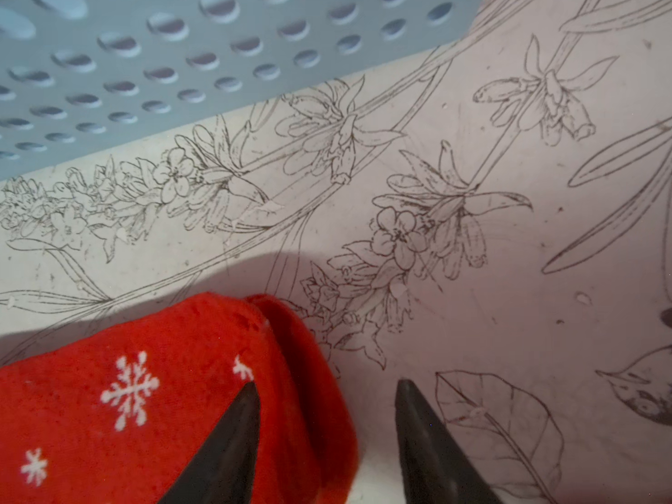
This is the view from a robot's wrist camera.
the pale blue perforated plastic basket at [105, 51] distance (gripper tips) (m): 0.114
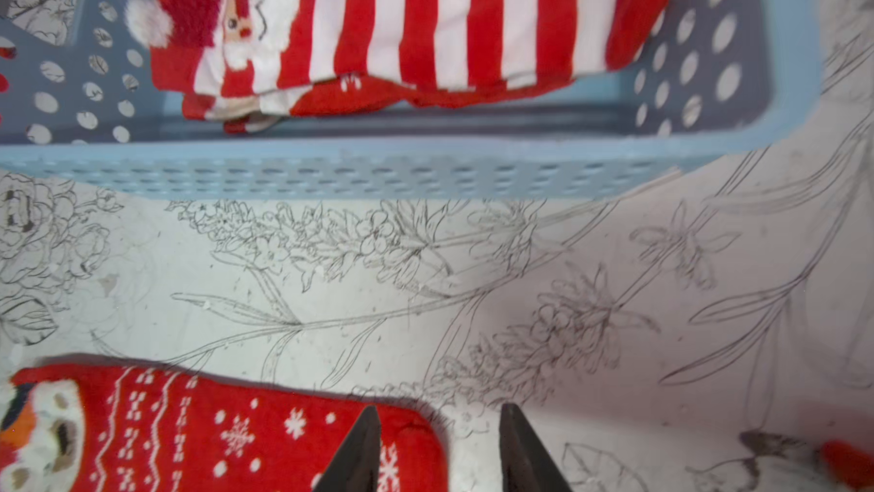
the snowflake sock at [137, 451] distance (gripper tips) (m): 0.179
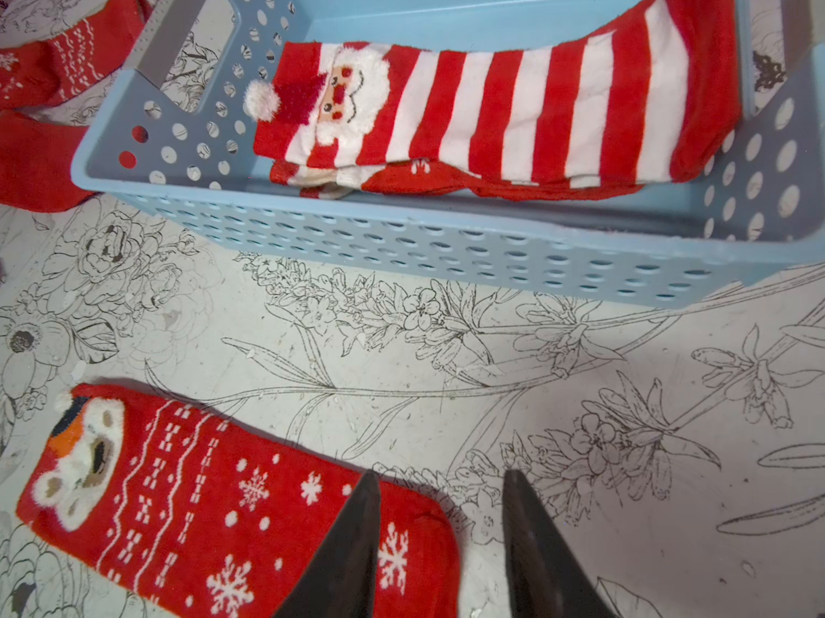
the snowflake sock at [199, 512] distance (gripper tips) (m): 0.160
